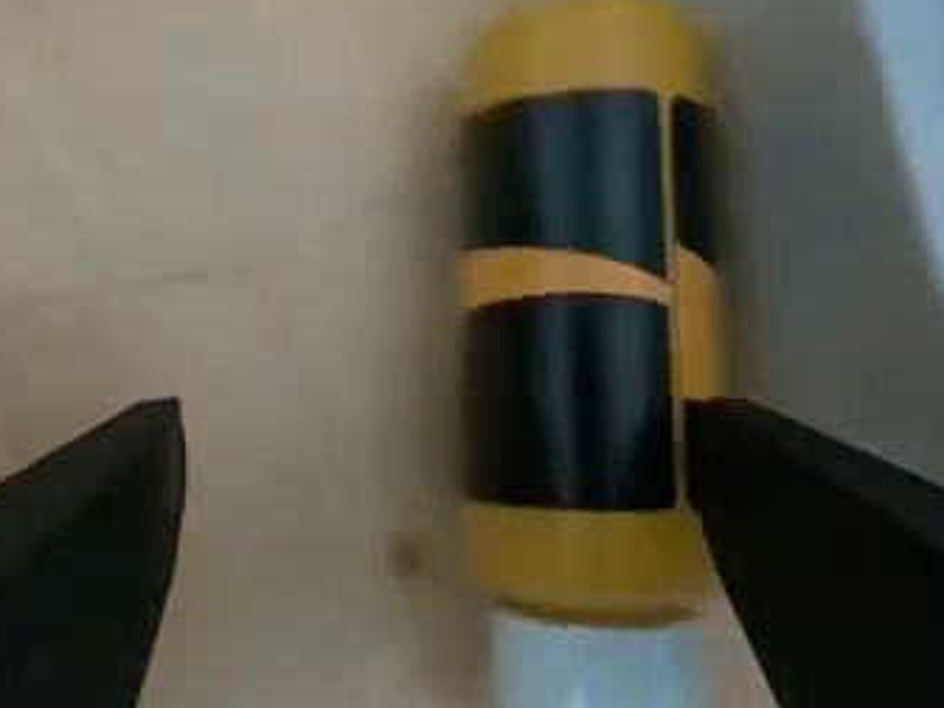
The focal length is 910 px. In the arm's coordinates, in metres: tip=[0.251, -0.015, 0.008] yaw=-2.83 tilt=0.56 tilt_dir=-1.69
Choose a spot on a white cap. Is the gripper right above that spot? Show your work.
White cap: at (602, 684)
Going straight down, the gripper lands at: (393, 427)
Gap right in the image ≈ 0.020 m
Gap up in the image ≈ -0.030 m
Image right, in the arm's axes = (cos(yaw), sin(yaw)) = (cos(-2.83), sin(-2.83)) = (-0.952, -0.307)
Image up, in the arm's axes = (-sin(yaw), cos(yaw)) = (0.307, -0.952)
Move = gap right * image right + gap up * image up = 0.020 * (-0.952, -0.307) + (-0.030) * (0.307, -0.952) = (-0.028, 0.022) m
New position = tip + move = (0.251, -0.015) + (-0.028, 0.022) = (0.223, 0.007) m
Distance to move = sqrt((-0.028)^2 + 0.022^2) = 0.036 m
Lined up (within 0.02 m)? 0.036 >= 0.02, so no
